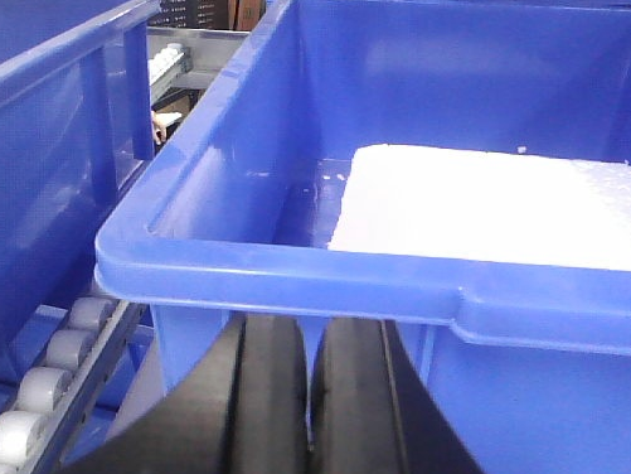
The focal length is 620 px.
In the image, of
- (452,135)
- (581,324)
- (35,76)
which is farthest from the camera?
(452,135)

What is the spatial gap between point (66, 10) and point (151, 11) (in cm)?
7.6

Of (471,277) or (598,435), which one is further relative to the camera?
(598,435)

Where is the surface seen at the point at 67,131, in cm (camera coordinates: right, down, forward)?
(-17.5, -7.4, 43.3)

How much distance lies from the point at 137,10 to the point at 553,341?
18.49 inches

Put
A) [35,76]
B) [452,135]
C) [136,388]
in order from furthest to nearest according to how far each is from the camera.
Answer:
[452,135], [136,388], [35,76]

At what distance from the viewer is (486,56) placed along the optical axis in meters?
0.60

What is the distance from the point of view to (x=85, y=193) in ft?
1.57

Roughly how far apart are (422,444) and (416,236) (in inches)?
12.07

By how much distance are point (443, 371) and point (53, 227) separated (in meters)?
0.33

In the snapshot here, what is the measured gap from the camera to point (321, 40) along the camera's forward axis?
0.60 meters

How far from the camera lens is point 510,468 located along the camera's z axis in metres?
0.24

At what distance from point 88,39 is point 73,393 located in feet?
0.81

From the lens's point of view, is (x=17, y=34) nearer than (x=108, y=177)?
No

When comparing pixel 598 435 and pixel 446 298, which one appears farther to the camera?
pixel 598 435

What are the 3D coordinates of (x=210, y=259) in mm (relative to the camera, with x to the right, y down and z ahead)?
(-31, 6, 182)

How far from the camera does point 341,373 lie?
9.8cm

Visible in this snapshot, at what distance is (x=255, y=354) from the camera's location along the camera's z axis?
0.10 meters

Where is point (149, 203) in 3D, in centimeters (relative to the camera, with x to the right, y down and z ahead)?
(-5.8, -1.2, 21.4)

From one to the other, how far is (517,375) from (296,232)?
31.9cm

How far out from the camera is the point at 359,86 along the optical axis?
0.62m

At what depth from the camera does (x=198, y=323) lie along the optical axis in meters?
0.21

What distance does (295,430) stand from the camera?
87 millimetres
